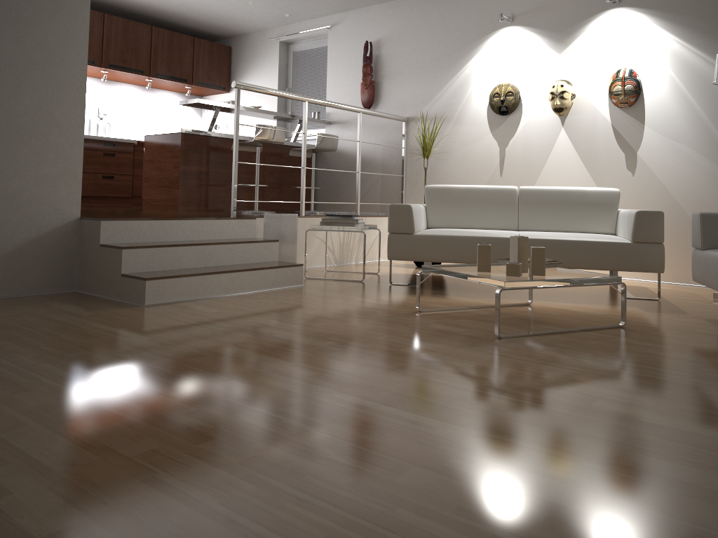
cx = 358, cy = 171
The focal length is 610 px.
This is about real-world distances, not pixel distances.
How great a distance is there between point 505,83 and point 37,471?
5.17 metres

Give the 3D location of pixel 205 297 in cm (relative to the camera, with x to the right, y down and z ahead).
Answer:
(-89, 74, 358)

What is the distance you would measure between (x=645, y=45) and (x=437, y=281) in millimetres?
2609

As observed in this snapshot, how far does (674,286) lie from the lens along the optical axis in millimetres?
4660

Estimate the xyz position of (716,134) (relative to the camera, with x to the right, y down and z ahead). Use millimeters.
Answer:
(2741, -281, 4701)

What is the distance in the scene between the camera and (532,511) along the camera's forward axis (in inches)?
46.7

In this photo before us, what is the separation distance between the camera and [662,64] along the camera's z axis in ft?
16.3

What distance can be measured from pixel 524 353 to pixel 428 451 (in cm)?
111

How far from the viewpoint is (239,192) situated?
20.9 feet

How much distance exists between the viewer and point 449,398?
73.0 inches

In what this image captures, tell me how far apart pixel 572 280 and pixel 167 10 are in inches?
236

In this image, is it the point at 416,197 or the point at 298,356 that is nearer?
the point at 298,356

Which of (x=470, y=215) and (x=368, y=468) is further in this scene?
(x=470, y=215)

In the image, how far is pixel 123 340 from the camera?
2.49 meters

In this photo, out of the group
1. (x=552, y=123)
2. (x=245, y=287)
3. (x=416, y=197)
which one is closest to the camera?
(x=245, y=287)

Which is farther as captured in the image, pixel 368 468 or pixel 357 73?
pixel 357 73

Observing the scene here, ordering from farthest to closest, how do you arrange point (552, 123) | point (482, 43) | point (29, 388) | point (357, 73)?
point (357, 73), point (482, 43), point (552, 123), point (29, 388)

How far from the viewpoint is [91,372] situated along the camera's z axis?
204 centimetres

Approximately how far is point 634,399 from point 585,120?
380 centimetres

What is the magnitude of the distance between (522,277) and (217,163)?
397 cm

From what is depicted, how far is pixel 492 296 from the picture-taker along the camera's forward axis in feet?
12.9

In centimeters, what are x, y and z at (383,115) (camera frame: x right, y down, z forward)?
(25, -56, 621)

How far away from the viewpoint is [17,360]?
2.16 metres
